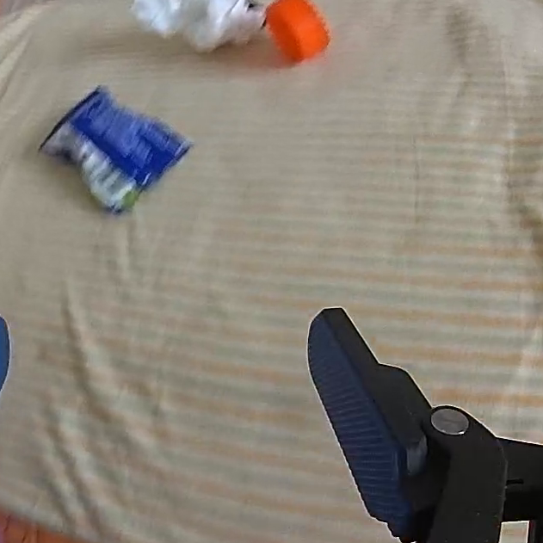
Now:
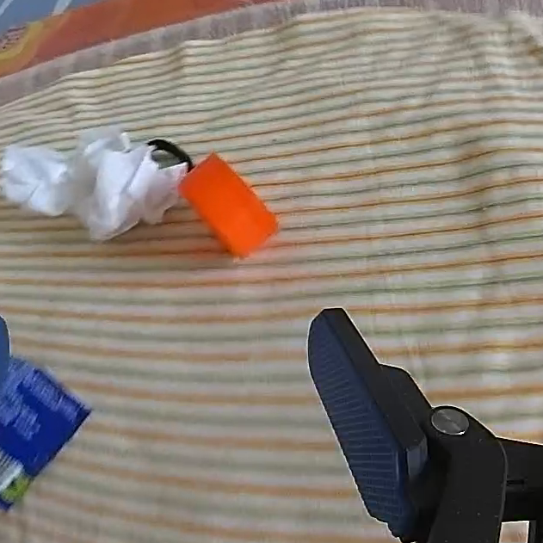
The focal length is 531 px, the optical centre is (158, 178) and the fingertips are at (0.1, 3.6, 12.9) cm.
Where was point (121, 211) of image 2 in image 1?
[223, 27]
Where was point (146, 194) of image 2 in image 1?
[239, 22]
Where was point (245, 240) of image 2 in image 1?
[310, 44]
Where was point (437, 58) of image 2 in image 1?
out of view
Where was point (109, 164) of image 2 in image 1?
out of view
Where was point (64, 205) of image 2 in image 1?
[176, 28]
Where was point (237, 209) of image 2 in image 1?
[306, 19]
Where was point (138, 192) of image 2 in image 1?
[235, 18]
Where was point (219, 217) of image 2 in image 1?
[294, 24]
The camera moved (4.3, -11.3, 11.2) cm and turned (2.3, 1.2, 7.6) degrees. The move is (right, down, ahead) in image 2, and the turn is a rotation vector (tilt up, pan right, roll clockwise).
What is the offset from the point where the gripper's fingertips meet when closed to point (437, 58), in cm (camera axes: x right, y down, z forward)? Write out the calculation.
In image 1: out of view, so can't triangulate
Depth ~ 26.2 cm
Right of the camera ~ 15.6 cm
Down from the camera ~ -6.7 cm
From the fingertips = (right, down, depth) - fingertips = (15.6, -6.7, 26.2) - (0.1, 3.6, 12.9) = (15.5, -10.3, 13.3) cm
Between the fingers? no
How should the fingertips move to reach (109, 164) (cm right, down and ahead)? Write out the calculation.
In image 1: out of view, so can't triangulate
Depth ~ 25.8 cm
Right of the camera = (x - centre x) * depth / focal length = (109 - 158) * 25.8 / 531 = -2.4 cm
Down from the camera = (y - centre y) * depth / focal length = (164 - 178) * 25.8 / 531 = -0.7 cm
From the fingertips = (right, down, depth) - fingertips = (-2.4, -0.7, 25.8) - (0.1, 3.6, 12.9) = (-2.5, -4.3, 12.9) cm
Between the fingers? no
